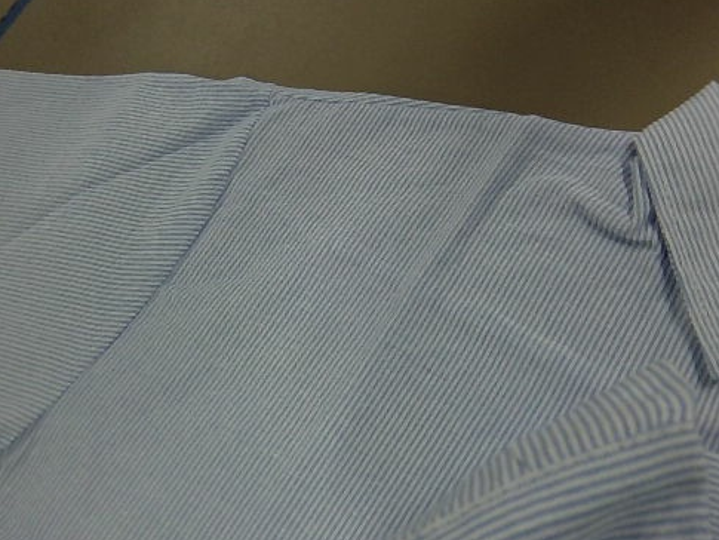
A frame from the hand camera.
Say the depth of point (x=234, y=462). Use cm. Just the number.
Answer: 28.2
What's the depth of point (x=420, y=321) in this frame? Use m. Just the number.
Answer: 0.286
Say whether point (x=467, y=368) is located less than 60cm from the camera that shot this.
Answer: Yes.
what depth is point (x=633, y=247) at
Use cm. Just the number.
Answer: 27.8
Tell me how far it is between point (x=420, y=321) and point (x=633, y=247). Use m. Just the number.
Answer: 0.091
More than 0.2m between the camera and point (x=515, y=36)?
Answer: Yes.
